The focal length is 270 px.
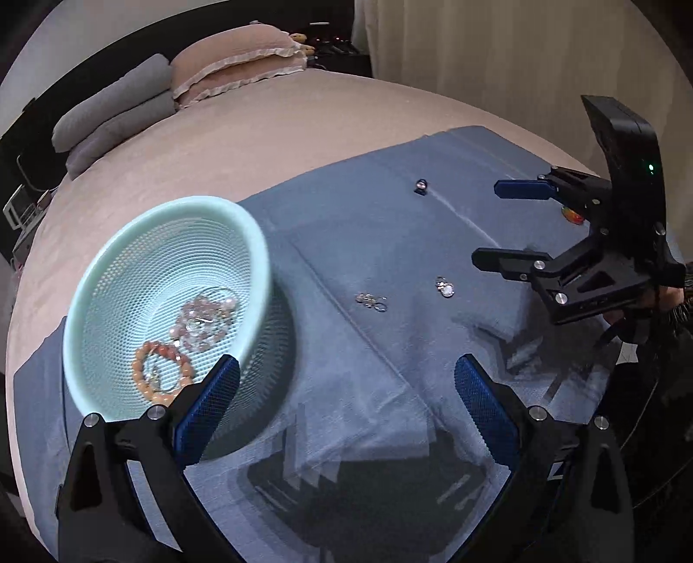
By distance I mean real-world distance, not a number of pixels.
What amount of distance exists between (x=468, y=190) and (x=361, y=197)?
15.6 centimetres

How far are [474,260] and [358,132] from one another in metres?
0.39

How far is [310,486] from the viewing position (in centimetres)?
14.4

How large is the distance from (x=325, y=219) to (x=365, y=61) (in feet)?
5.45

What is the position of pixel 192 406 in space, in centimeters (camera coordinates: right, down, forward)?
(-5.1, 4.2, 7.1)

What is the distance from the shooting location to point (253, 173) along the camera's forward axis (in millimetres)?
370

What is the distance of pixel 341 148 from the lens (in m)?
0.41

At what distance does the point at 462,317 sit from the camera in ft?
0.73

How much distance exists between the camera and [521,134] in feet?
1.70

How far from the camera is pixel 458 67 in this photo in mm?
906

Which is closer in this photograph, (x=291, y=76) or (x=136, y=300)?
(x=136, y=300)

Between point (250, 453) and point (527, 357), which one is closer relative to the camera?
point (250, 453)

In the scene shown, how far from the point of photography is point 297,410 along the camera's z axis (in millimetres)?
179

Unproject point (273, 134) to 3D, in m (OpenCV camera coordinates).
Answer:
(-0.146, -0.294, 0.467)

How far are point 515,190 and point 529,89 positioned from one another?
3.538ft

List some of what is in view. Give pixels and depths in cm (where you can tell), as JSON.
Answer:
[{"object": "orange bead bracelet", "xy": [162, 368]}, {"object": "pink bead bracelet", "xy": [208, 318]}, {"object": "mint green mesh basket", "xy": [108, 277]}, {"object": "blue cloth", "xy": [390, 346], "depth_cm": 20.8}, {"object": "dark bead ring", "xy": [420, 186]}]

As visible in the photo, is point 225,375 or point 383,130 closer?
point 225,375

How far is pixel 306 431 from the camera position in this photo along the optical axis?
16.9 cm
